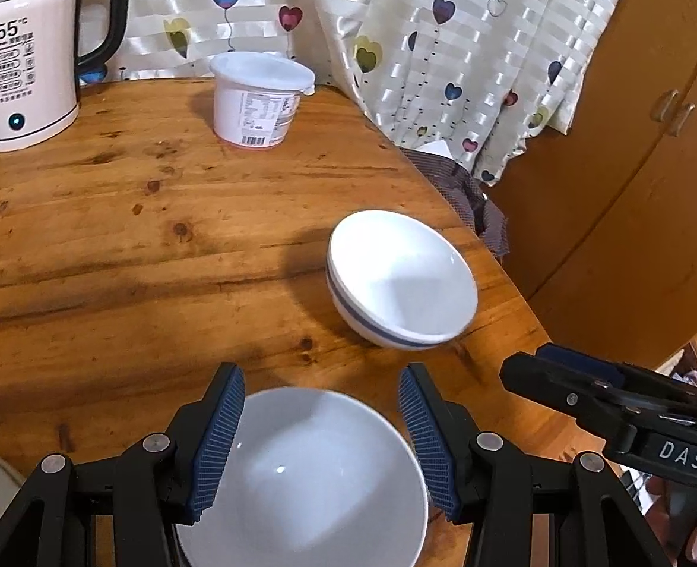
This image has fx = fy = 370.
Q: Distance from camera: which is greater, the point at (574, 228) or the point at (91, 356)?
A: The point at (574, 228) is the more distant one.
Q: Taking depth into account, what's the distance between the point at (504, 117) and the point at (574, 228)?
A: Close to 13.7 in.
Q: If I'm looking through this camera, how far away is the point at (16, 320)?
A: About 6.8 in from the camera.
